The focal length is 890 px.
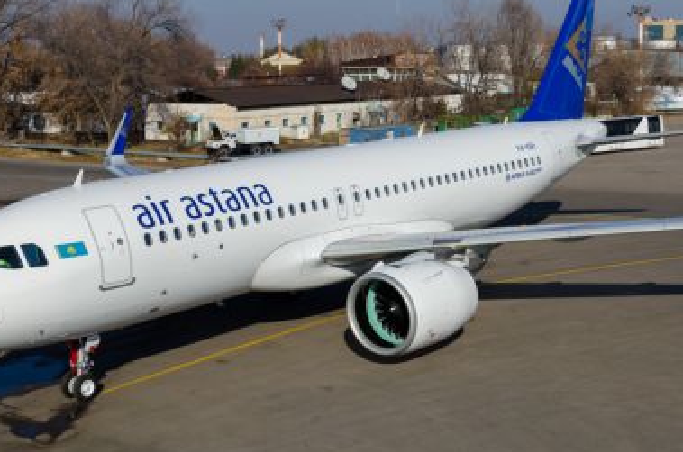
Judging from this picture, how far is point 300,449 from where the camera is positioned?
1590 centimetres

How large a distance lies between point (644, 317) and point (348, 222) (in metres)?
8.06

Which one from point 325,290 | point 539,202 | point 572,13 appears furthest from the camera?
point 539,202

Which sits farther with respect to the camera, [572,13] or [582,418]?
[572,13]

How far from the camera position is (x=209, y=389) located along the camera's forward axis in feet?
62.7

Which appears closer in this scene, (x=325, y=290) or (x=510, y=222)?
(x=325, y=290)

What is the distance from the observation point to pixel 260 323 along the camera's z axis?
77.5ft

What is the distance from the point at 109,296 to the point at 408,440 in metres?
6.82

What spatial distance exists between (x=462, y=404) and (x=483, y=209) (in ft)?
39.3

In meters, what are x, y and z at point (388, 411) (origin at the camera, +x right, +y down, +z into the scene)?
(0.91, 3.58, 17.37)

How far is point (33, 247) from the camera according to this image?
1760cm

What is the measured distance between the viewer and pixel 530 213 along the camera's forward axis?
1501 inches

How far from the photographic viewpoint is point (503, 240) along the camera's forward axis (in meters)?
21.2

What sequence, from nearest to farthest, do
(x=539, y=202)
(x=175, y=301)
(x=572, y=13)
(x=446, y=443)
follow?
(x=446, y=443), (x=175, y=301), (x=572, y=13), (x=539, y=202)

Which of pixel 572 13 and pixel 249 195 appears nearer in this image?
pixel 249 195

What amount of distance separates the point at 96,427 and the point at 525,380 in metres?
8.64

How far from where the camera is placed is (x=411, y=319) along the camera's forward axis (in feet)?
63.4

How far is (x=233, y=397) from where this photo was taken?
18.6 m

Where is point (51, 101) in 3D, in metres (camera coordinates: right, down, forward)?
(-25.73, -11.08, 79.80)

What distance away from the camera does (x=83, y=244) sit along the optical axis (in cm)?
1806

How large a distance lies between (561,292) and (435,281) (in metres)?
7.13

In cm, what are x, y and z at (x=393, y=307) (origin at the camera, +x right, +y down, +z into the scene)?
(121, 186, 2059)

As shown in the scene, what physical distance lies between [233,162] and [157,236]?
4594mm
